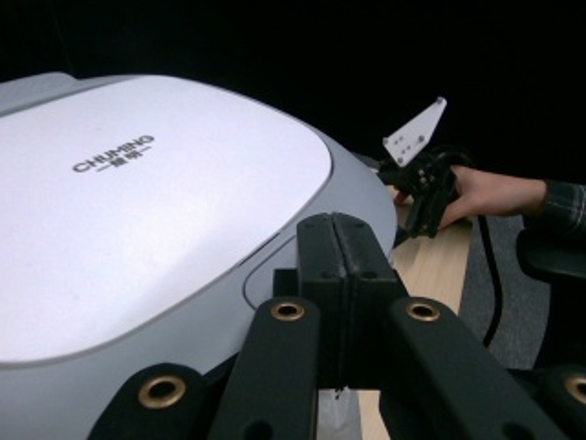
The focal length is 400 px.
Prompt: Which is nearer in depth, the spot at x=229, y=279 or the spot at x=114, y=186?
Response: The spot at x=229, y=279.

Prompt: How far do you reckon the spot at x=123, y=167 is from the white lid located at x=90, y=211?
Response: 2.8 cm.

Prompt: Distance from camera: which is greater, the spot at x=570, y=268 or the spot at x=325, y=167?
Response: The spot at x=570, y=268.

